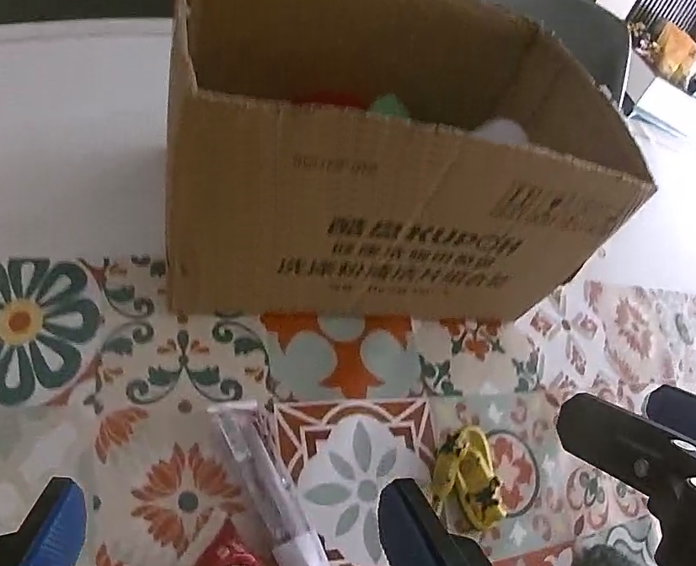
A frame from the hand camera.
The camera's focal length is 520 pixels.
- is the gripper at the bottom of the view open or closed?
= it's open, with its fingers spread apart.
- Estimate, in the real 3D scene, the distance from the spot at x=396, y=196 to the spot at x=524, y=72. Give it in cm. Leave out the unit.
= 19.3
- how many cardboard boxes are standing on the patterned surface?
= just one
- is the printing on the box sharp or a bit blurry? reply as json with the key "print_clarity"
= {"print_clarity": "a bit blurry"}
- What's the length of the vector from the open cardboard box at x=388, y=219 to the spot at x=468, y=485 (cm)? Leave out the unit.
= 14.6
